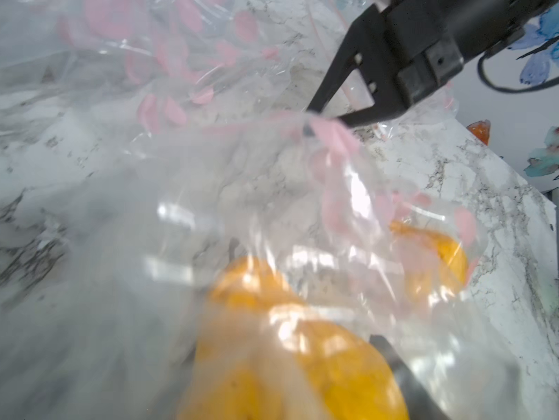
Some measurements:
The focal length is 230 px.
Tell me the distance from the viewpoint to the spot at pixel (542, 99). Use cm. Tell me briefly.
That's 42.1 centimeters.

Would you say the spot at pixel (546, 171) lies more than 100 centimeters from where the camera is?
No

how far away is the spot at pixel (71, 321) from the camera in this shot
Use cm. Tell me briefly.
Close to 13.2 centimeters.

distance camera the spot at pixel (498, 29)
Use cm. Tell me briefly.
It's about 13.2 centimeters away.

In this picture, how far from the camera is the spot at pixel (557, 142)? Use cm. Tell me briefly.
I'd say 43.5 centimeters.

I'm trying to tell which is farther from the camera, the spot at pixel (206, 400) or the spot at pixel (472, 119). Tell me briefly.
Farther: the spot at pixel (472, 119)

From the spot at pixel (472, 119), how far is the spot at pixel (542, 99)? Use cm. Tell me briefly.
Somewhere around 10.1 centimeters.

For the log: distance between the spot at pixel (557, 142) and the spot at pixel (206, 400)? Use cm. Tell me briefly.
Around 67.7 centimeters.

